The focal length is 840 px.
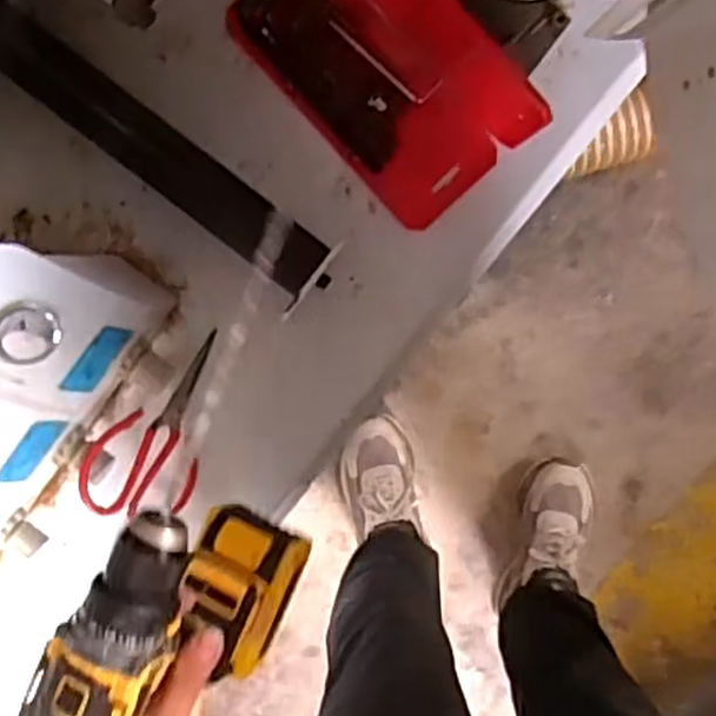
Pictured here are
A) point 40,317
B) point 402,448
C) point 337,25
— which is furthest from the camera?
point 402,448

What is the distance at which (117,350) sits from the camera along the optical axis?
634 millimetres

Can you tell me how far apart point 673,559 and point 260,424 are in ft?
2.865

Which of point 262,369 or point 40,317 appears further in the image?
point 262,369

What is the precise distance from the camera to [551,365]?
1.281m

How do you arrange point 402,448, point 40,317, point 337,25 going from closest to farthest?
point 40,317 → point 337,25 → point 402,448

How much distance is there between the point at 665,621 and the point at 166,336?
0.999 meters

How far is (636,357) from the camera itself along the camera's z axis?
1.261 metres

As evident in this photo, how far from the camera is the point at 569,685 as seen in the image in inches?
35.24

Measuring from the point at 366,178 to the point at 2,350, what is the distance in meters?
0.308

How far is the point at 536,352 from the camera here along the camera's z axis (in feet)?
4.183

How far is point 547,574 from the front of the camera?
122.0cm

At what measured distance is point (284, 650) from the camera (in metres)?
1.358

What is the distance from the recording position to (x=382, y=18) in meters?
0.650

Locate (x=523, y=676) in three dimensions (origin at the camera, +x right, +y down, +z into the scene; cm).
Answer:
(19.6, 37.8, 101.7)

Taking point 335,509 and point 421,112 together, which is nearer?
point 421,112

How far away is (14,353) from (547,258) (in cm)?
87.2

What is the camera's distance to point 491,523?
1327 millimetres

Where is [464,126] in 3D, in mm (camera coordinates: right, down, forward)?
(86, -186, 672)

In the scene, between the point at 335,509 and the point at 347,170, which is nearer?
the point at 347,170

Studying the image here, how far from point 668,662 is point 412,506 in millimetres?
503

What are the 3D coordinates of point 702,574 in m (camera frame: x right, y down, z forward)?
(0.534, 0.334, 1.324)

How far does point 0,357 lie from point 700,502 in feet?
3.528
